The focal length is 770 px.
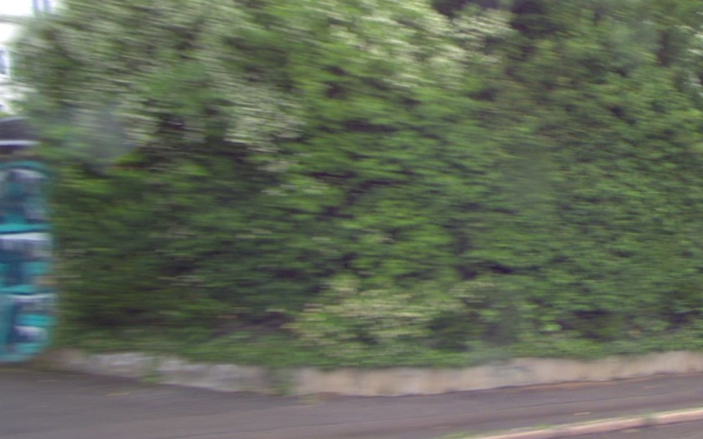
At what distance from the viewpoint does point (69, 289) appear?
9582mm

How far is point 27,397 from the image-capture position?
8346 millimetres

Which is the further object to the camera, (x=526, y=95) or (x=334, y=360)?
(x=526, y=95)

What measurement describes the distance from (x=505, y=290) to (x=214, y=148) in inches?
144

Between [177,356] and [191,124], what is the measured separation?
251 cm

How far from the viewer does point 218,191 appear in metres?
8.86

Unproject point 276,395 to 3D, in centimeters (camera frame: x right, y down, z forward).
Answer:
(-79, 183, 843)

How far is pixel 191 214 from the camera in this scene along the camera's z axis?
8.92 m

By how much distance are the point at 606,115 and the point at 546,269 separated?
91.3 inches

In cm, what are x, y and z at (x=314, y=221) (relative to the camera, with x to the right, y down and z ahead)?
(-39, 2, 877)

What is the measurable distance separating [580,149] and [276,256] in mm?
4078

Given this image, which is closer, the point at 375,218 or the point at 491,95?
the point at 375,218

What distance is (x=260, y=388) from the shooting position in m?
8.65

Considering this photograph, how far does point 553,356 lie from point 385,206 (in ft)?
9.33

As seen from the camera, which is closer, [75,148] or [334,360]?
[334,360]

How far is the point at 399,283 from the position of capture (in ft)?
29.3

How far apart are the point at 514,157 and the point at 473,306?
6.12ft

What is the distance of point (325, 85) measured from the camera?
373 inches

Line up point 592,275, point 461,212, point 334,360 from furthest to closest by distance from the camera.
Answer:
point 592,275, point 461,212, point 334,360

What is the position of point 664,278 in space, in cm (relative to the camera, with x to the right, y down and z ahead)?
(425, 76, 990)

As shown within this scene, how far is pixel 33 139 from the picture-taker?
10646mm

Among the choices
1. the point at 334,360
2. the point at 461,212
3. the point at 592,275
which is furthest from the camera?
the point at 592,275

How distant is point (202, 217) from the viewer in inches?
345
